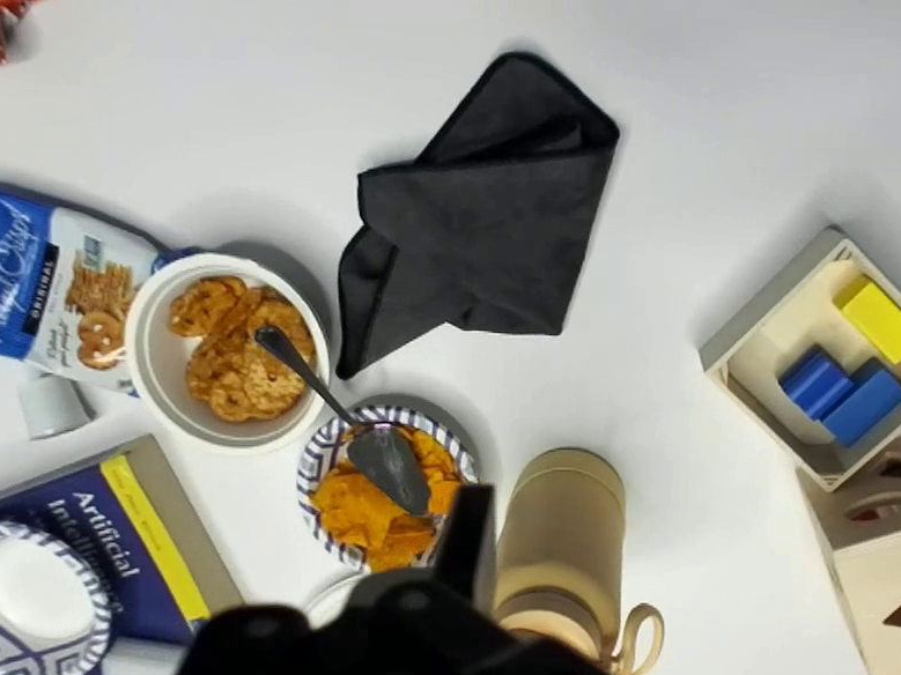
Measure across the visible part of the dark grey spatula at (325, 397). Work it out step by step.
Physical size ≈ 18.6 cm
Edge pixels: (257, 329), (428, 500)
Size in the image = sqrt((428 - 257)^2 + (500 - 329)^2) = 242 px
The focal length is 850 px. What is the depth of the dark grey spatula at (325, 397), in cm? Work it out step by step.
Depth = focal length * physical size / size in the image = 850 * 18.6 / 242 = 65.3 cm
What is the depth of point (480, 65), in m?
0.605
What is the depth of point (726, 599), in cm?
72.7
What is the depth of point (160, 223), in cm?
65.9
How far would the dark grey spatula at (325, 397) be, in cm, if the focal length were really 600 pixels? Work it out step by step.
Depth = focal length * physical size / size in the image = 600 * 18.6 / 242 = 46.1 cm
